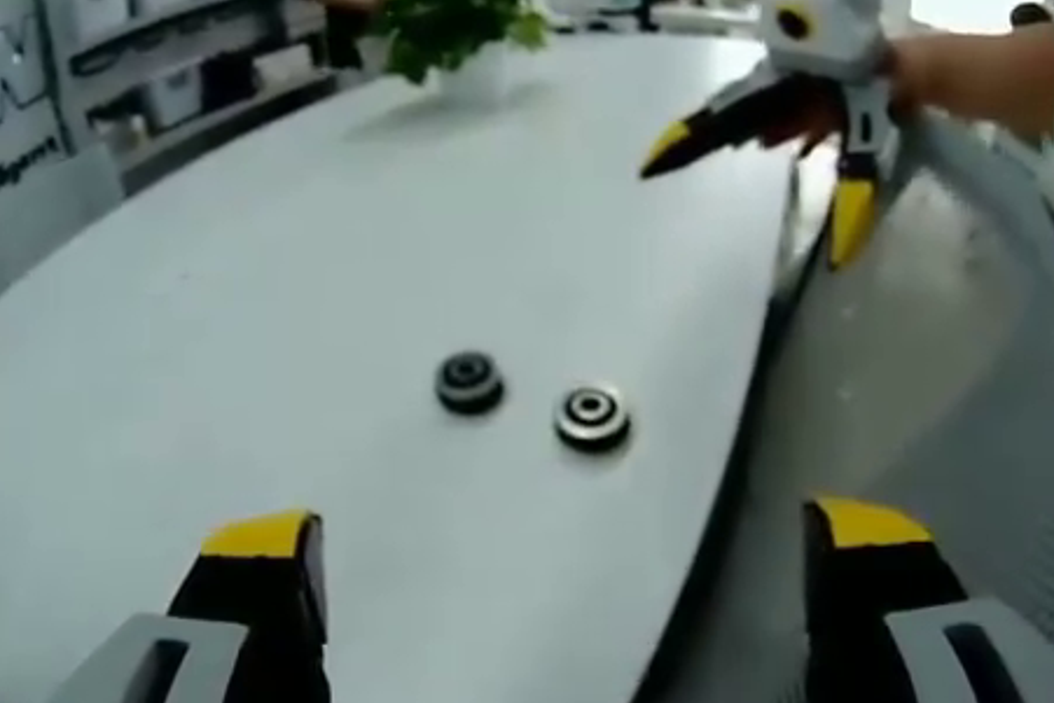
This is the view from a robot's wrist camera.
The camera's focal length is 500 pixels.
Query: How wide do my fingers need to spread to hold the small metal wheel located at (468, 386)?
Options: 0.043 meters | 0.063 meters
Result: 0.043 meters
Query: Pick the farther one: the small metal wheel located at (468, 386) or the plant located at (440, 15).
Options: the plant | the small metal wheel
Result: the plant
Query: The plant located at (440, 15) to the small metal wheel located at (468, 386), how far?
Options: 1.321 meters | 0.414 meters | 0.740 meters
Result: 0.740 meters
